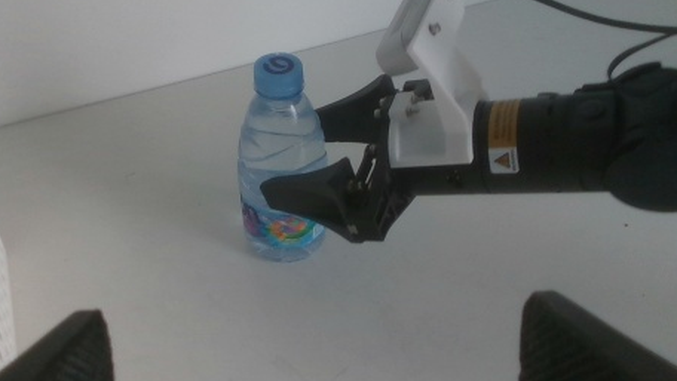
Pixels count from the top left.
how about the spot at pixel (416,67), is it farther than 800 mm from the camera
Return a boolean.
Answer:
false
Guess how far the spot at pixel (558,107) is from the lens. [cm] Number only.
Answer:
35.2
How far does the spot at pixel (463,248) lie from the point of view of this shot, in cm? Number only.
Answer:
50.6
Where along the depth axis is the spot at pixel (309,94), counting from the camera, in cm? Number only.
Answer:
64.6
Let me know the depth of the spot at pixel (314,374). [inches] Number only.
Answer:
17.1
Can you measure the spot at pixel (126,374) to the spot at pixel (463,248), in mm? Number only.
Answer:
253
